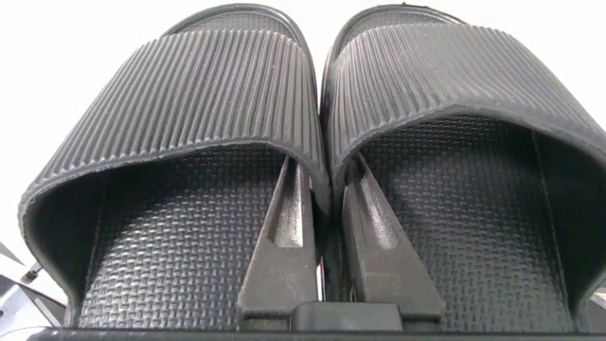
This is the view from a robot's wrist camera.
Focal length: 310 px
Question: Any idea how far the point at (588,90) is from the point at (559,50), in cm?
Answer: 5.8 cm

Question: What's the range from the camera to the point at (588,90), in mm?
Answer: 335 mm

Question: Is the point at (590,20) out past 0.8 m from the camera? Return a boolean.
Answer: False

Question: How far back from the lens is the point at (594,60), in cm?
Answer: 34.6 cm

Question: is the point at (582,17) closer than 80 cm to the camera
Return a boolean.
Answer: True

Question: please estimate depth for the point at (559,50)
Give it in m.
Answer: 0.355 m

